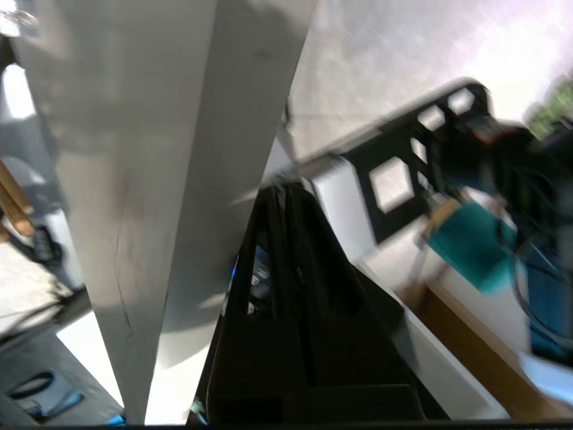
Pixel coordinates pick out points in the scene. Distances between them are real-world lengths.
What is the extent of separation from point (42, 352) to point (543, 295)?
20.80 inches

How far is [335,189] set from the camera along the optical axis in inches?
17.74

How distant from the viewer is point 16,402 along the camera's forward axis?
0.371m

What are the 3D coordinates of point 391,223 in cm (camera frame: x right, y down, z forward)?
(13.6, 1.1, 52.4)

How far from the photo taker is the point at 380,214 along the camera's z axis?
0.508 metres

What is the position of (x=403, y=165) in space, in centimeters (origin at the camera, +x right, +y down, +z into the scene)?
(14.6, -6.2, 50.9)

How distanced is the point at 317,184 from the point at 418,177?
0.166 m

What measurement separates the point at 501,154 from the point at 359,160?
146 mm

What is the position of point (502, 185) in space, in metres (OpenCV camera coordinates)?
(0.229, -0.031, 0.437)

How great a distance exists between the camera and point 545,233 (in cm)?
41.6

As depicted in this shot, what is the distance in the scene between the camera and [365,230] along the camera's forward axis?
499 millimetres

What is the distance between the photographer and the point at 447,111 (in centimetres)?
50.3

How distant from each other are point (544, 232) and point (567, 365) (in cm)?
17.5

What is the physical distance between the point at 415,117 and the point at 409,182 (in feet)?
0.269

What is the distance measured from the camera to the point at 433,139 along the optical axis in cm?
50.1

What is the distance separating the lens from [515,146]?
42.5cm

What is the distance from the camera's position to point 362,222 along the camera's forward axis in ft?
1.614
